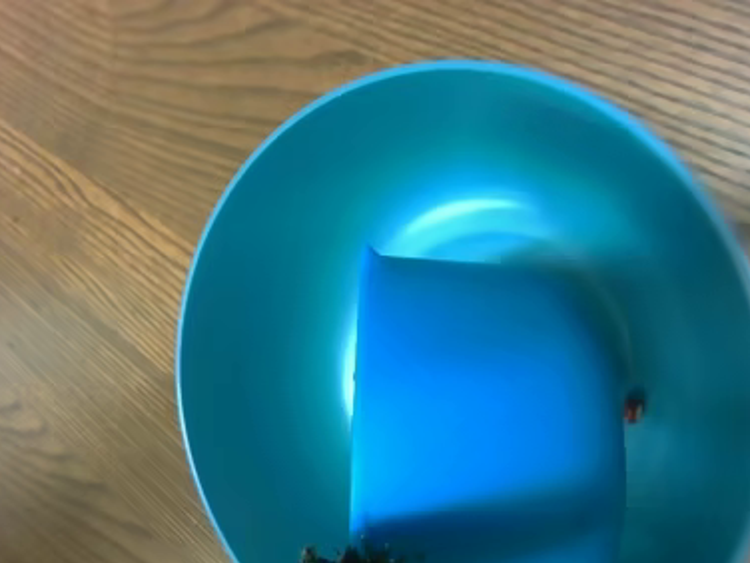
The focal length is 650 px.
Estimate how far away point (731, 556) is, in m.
0.133
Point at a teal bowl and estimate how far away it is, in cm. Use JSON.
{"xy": [463, 160], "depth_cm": 20.3}
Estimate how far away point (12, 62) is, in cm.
41.0
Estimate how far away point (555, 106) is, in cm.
14.9
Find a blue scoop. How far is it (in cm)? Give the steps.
Position in the image: (485, 430)
Endpoints: (354, 452), (624, 460)
Apparent size = √((624 − 354)² + (460 − 452)²) = 270 px
Real size ≈ 4.6 cm
Distance = focal length × real size / apparent size = 650 × 4.6 / 270 = 11.1 cm
